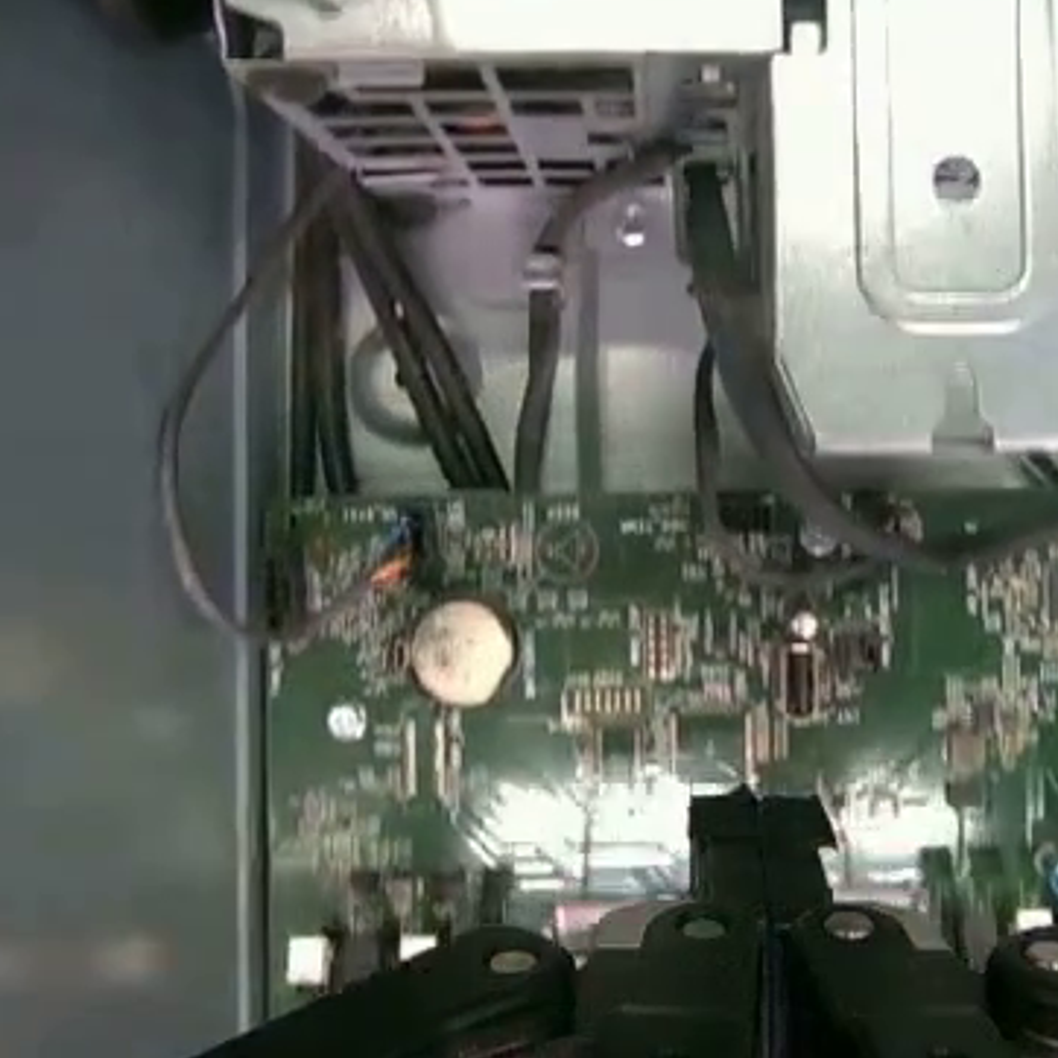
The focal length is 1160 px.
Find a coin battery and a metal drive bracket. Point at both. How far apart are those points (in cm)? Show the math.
Coin battery: pixel (463, 653), depth: about 22.7 cm
Metal drive bracket: pixel (957, 124), depth: about 15.4 cm
Difference across the image: about 11.8 cm
Depth difference = 22.7 - 15.4 = 7.3 cm
Total distance = sqrt(difference across the image^2 + depth difference^2) = sqrt(11.8^2 + 7.3^2) = 13.9 cm
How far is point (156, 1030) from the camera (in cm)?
18.7
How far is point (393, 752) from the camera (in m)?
0.232
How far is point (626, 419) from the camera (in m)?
0.249
